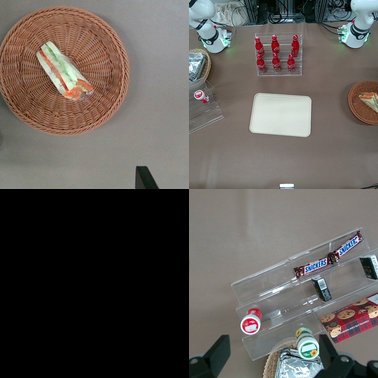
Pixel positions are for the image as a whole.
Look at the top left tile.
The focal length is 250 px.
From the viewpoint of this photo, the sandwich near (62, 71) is 494 millimeters away.
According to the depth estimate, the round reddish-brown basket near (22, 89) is 589 millimeters from the camera.
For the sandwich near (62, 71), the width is 55 millimeters.
